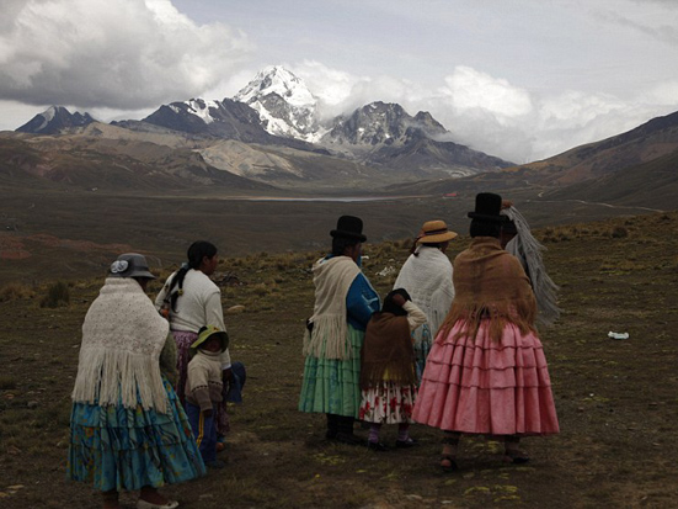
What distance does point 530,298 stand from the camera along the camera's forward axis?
6304 mm

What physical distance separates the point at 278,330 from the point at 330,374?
9.17 m

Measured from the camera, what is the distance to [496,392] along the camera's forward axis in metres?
6.08

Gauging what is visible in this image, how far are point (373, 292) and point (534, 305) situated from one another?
1.66 meters

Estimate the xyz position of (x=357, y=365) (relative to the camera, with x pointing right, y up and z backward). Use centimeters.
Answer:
(18, -106, -734)

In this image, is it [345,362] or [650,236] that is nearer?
[345,362]

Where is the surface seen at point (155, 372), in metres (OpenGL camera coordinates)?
(-1.33, -0.86, -5.62)

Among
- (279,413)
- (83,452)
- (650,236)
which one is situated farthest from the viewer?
(650,236)

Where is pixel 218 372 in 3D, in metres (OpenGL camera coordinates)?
(-1.06, -1.04, -6.76)

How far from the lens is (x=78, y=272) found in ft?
173

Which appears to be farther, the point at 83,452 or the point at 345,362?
the point at 345,362

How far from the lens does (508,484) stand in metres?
5.91

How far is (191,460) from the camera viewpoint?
585 cm

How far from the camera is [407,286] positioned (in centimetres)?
803

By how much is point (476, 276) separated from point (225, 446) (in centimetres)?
326

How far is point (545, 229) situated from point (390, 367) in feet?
88.6

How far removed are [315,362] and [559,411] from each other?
2939 mm

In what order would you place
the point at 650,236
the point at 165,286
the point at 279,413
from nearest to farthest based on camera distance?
the point at 165,286 → the point at 279,413 → the point at 650,236

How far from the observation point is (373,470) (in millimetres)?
6636

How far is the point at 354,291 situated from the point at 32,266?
5060 centimetres

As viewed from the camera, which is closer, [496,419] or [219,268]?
[496,419]

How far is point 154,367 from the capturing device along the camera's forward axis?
18.4 ft

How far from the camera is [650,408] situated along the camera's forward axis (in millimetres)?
8283
